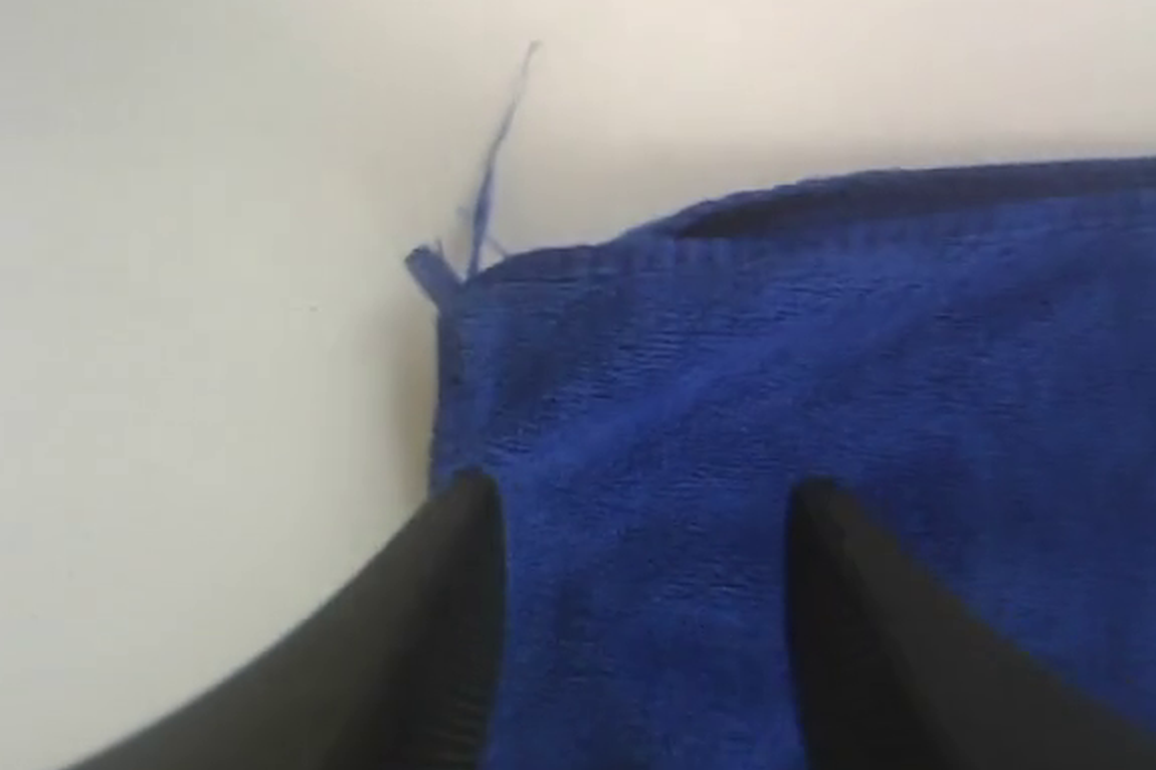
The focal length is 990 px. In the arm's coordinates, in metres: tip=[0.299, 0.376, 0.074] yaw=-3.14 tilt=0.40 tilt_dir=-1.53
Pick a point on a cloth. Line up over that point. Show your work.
Cloth: pixel (1030, 358)
Spot straight below the gripper: (636, 487)
Error right in the picture ≈ 0.072 m
Error up in the picture ≈ 0.023 m
Picture right, in the arm's axes = (cos(yaw), sin(yaw)) = (cos(-3.14), sin(-3.14)) = (-1.000, -0.002)
Picture up, in the arm's axes = (-sin(yaw), cos(yaw)) = (0.002, -1.000)
Move = error right * picture right + error up * picture up = 0.072 * (-1.000, -0.002) + 0.023 * (0.002, -1.000) = (-0.072, -0.023) m
New position = tip + move = (0.299, 0.376) + (-0.072, -0.023) = (0.227, 0.353) m
Length of the move = sqrt((-0.072)^2 + (-0.023)^2) = 0.076 m
Lined up before the move (within 0.02 m)? 0.076 >= 0.02, so no
